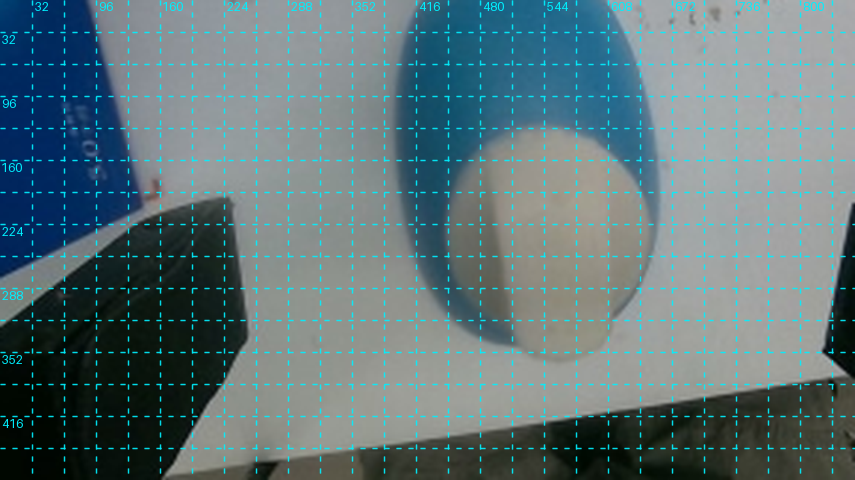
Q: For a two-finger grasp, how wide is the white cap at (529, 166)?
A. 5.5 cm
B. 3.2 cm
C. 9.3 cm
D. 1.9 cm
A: B
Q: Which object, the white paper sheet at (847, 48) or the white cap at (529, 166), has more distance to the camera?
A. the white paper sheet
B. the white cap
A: A
